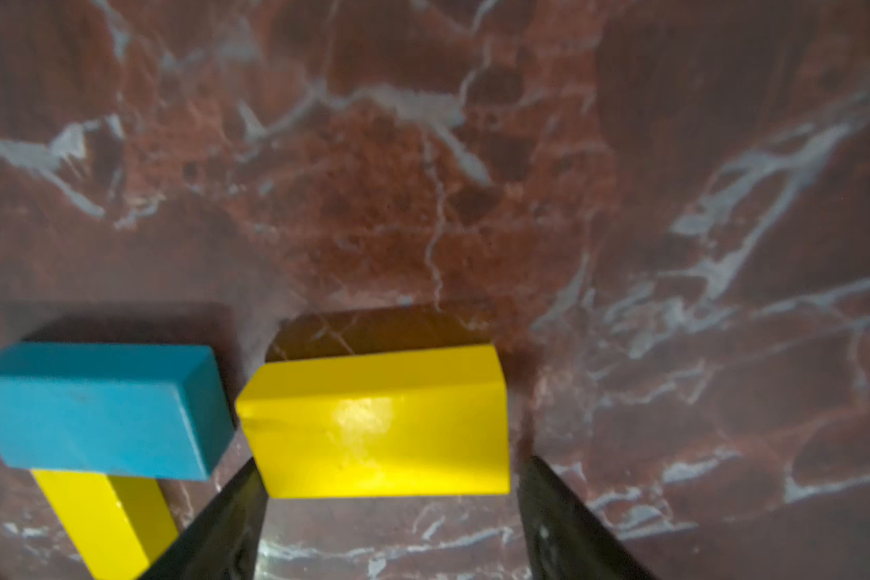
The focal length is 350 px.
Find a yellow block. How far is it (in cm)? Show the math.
Location: (394, 423)
Edges: (244, 431), (506, 419)
Size in the image = √((506 − 244)² + (431 − 419)²) = 262 px
Real size ≈ 5.8 cm
Distance from the camera = focal length × real size / size in the image = 350 × 5.8 / 262 = 7.7 cm
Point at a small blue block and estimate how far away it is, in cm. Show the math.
Location: (124, 410)
Edges: (95, 471), (97, 344)
Size in the image = √((97 − 95)² + (471 − 344)²) = 127 px
Real size ≈ 3.2 cm
Distance from the camera = focal length × real size / size in the image = 350 × 3.2 / 127 = 8.8 cm
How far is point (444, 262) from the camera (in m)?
0.08
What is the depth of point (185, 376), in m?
0.08
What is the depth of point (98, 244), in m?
0.09
